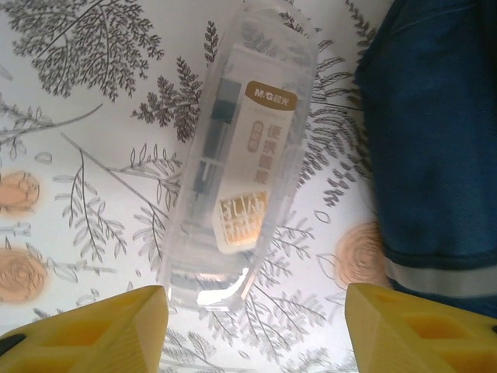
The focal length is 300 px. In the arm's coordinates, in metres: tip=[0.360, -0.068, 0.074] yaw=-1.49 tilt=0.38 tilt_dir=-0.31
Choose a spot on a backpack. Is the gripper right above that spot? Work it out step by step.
Backpack: pixel (435, 132)
Going straight down, the gripper lands at: (241, 251)
Error right in the picture ≈ 0.066 m
Error up in the picture ≈ 0.052 m
Picture right, in the arm's axes = (cos(yaw), sin(yaw)) = (cos(-1.49), sin(-1.49)) = (0.081, -0.997)
Picture up, in the arm's axes = (-sin(yaw), cos(yaw)) = (0.997, 0.081)
Move = error right × picture right + error up × picture up = 0.066 × (0.081, -0.997) + 0.052 × (0.997, 0.081) = (0.057, -0.062) m
New position = tip + move = (0.360, -0.068) + (0.057, -0.062) = (0.417, -0.130) m
Length of the move = √(0.057² + (-0.062)²) = 0.084 m
Lined up (within 0.02 m)? 0.084 ≥ 0.02, so no
